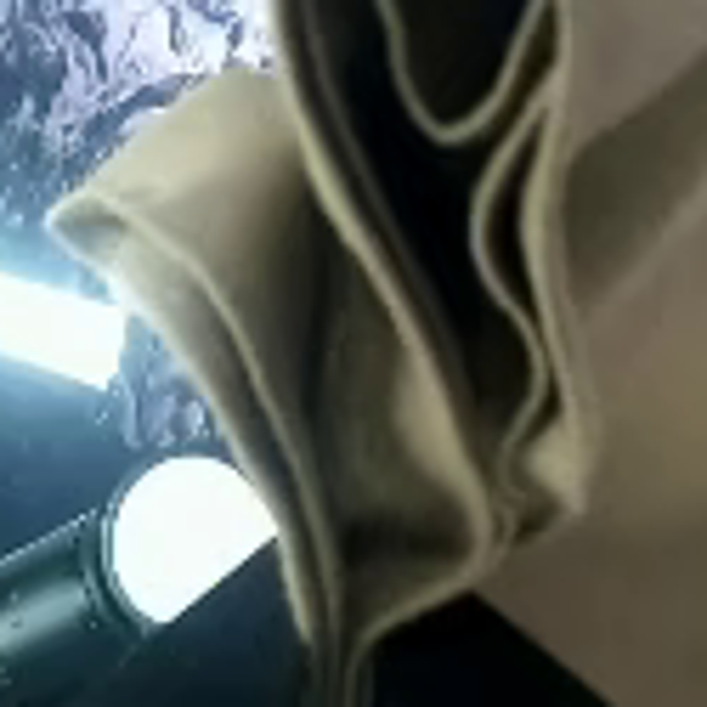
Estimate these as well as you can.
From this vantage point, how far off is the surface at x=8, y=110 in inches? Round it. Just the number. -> 32
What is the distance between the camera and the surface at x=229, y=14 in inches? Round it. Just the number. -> 26
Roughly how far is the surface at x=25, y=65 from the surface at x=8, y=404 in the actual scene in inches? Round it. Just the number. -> 8
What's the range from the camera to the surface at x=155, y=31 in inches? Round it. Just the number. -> 28
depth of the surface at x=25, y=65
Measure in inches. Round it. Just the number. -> 31
